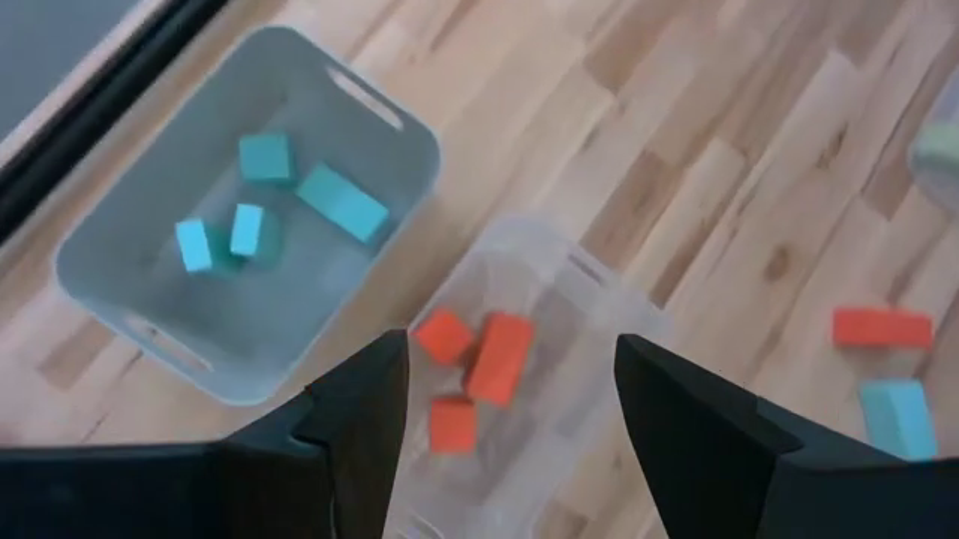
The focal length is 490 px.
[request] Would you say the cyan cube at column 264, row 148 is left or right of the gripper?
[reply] left
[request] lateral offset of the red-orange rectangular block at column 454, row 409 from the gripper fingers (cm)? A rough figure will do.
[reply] left: 3 cm
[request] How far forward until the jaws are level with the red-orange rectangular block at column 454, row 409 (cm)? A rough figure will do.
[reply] 18 cm
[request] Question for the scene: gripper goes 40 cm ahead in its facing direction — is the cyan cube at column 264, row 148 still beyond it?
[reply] no
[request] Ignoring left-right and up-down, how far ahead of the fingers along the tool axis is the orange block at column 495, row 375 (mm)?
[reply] 190 mm
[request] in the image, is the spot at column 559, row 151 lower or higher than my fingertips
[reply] higher
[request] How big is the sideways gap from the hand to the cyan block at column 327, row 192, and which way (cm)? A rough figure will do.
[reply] left: 12 cm
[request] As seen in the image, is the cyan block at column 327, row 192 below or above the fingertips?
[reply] above
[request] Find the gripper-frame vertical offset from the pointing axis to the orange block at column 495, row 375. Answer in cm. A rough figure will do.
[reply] down: 12 cm
